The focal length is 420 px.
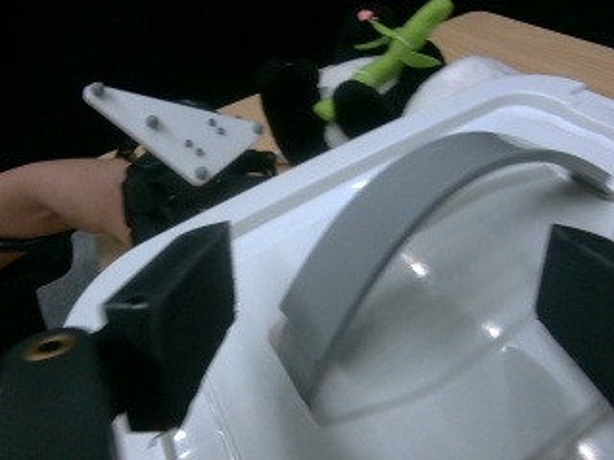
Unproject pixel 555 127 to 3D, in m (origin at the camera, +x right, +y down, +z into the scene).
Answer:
(0.113, -0.047, 0.180)

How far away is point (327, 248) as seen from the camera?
12.2cm

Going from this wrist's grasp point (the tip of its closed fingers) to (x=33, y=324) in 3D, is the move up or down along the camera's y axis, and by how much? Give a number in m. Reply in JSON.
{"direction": "down", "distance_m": 0.091}

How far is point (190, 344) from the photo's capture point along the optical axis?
7.8 cm

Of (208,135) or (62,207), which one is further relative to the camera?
(62,207)

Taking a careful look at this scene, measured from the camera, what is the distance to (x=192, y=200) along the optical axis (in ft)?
0.895

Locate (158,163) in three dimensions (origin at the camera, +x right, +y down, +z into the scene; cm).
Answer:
(-8.6, -3.9, 25.1)

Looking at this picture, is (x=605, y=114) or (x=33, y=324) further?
(x=33, y=324)

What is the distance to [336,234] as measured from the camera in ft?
0.400

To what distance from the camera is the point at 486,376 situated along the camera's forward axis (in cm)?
11.2

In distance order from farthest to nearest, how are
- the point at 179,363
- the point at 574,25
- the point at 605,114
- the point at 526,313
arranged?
1. the point at 574,25
2. the point at 605,114
3. the point at 526,313
4. the point at 179,363

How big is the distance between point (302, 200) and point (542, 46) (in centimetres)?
48.7

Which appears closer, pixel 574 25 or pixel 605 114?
pixel 605 114

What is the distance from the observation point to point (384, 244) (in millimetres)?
107

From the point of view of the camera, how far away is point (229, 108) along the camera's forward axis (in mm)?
539

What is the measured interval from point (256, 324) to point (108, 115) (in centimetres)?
14.1

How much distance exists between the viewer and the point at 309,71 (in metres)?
0.300

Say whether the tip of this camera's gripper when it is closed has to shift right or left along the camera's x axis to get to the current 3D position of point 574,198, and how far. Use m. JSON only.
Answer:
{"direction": "right", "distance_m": 0.080}

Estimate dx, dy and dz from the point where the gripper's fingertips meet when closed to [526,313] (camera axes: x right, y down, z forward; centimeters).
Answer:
(4.5, 1.8, 0.6)

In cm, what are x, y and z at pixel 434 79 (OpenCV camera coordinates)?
(8.8, -10.3, 27.8)

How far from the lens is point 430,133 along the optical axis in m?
0.194

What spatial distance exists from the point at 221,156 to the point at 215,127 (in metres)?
0.017

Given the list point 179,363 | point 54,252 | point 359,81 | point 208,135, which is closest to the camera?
point 179,363

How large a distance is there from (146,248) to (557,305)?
16.2 cm

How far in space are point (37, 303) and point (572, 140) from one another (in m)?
0.487

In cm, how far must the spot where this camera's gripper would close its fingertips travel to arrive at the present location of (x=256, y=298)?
5.9

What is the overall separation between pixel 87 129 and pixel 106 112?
386mm
